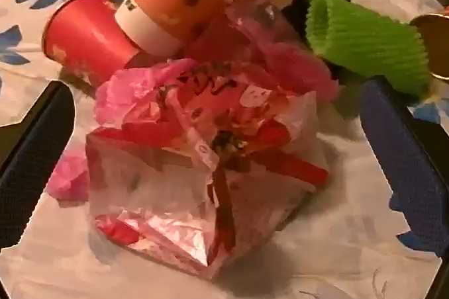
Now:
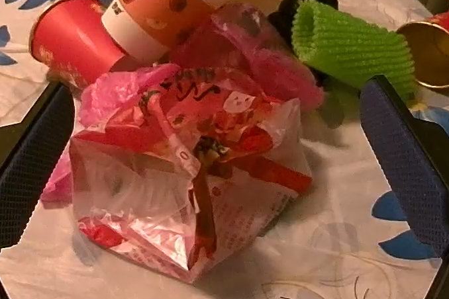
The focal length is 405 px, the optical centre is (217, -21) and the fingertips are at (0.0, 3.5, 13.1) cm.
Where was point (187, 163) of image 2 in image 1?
[206, 157]
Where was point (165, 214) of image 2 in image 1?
[183, 210]
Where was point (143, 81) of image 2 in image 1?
[159, 76]
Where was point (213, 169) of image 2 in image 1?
[231, 164]
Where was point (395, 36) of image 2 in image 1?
[408, 27]
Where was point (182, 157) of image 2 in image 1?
[201, 151]
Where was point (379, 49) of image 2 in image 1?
[392, 41]
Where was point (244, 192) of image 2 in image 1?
[262, 186]
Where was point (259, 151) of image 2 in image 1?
[277, 144]
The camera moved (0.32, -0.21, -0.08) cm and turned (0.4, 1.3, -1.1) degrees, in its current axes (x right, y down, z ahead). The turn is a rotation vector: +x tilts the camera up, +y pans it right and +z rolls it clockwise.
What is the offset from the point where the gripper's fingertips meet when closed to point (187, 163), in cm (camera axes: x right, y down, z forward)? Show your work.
In image 1: (206, 157)
Lens distortion: too large to triangulate
Estimated depth ≈ 15.9 cm
Right of the camera ≈ -1.3 cm
Down from the camera ≈ 7.9 cm
From the fingertips = (right, down, depth) - fingertips = (-1.3, 7.9, 15.9) - (0.0, 3.5, 13.1) = (-1.3, 4.4, 2.8) cm
If I closed now, would that point be between the fingertips? no
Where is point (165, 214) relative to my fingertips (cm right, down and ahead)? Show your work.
In image 1: (183, 210)
Lens distortion: too large to triangulate
Estimated depth ≈ 18.1 cm
Right of the camera ≈ -2.7 cm
Down from the camera ≈ 12.1 cm
From the fingertips = (right, down, depth) - fingertips = (-2.7, 12.1, 18.1) - (0.0, 3.5, 13.1) = (-2.7, 8.6, 5.0) cm
If I closed now, would that point be between the fingertips? no
